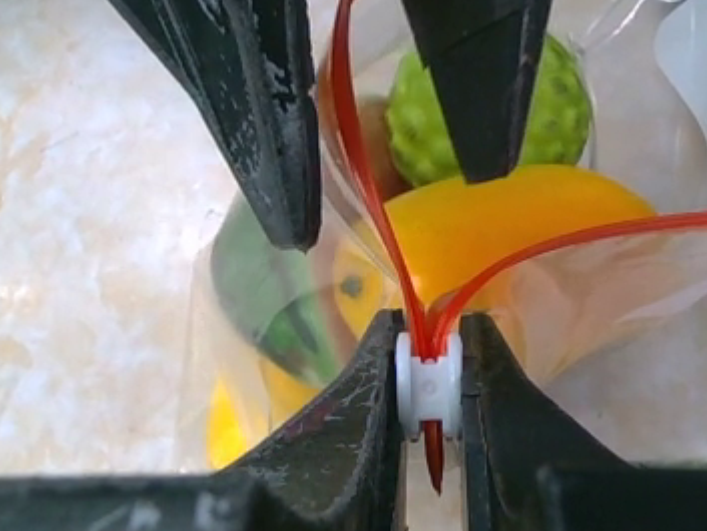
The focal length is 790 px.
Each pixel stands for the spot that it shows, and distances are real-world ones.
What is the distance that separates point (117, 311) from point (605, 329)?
0.840 ft

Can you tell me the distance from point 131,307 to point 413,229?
189 mm

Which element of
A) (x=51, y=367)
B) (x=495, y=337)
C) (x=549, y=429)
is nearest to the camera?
(x=549, y=429)

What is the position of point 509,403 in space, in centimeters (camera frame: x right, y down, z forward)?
(1.9, 1.7, 9.6)

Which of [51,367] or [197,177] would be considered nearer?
[51,367]

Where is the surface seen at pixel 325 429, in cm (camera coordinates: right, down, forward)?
(-0.3, 1.8, 9.0)

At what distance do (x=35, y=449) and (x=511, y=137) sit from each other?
29.4 centimetres

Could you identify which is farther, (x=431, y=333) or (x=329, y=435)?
(x=431, y=333)

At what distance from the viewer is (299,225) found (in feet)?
0.388

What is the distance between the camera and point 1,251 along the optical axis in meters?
0.391

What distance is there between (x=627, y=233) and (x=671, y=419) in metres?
0.229

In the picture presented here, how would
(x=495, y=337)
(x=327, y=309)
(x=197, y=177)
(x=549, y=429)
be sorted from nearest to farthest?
(x=549, y=429) → (x=495, y=337) → (x=327, y=309) → (x=197, y=177)

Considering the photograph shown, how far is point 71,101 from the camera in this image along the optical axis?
41.9cm

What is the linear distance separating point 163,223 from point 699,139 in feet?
0.889

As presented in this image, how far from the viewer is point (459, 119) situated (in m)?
0.136

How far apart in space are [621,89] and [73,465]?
0.316 metres

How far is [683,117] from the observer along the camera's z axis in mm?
388

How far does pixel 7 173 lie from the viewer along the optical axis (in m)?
0.406

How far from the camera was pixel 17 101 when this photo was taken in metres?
0.422

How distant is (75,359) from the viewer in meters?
0.368

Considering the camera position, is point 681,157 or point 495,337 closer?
point 495,337

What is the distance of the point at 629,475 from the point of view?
0.034 m

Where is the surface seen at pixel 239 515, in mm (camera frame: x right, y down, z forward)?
(-5, 10, 34)
